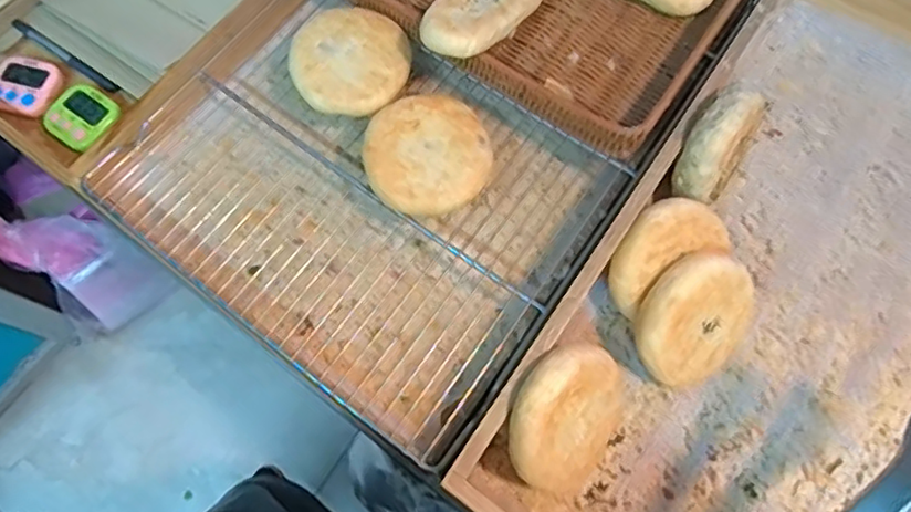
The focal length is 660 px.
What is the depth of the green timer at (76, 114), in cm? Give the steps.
Edges: (101, 90), (60, 141)
Physical size ~ 6.5 cm
Apparent size = sqrt((101 - 60)**2 + (141 - 90)**2) = 65 px
Depth = focal length * physical size / apparent size = 660 * 6.5 / 65 = 66.0 cm
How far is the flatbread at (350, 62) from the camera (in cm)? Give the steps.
Edges: (287, 59), (412, 59)
Physical size ~ 11.5 cm
Apparent size = 412 - 287 = 125 px
Depth = focal length * physical size / apparent size = 660 * 11.5 / 125 = 60.7 cm
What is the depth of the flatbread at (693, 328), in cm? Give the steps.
Edges: (737, 259), (650, 375)
Physical size ~ 11.5 cm
Apparent size = sqrt((737 - 650)**2 + (375 - 259)**2) = 145 px
Depth = focal length * physical size / apparent size = 660 * 11.5 / 145 = 52.3 cm
